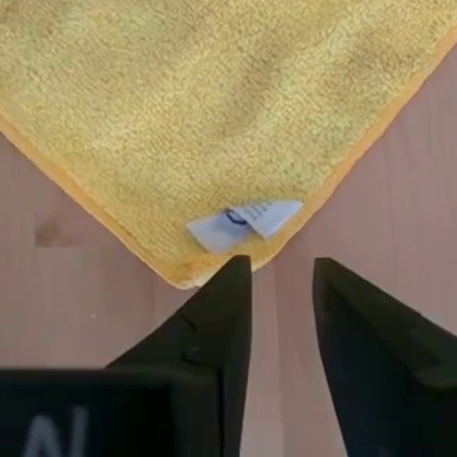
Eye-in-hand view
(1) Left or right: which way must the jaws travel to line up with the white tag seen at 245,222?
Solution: Left.
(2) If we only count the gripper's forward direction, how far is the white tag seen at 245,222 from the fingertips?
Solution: ~65 millimetres.
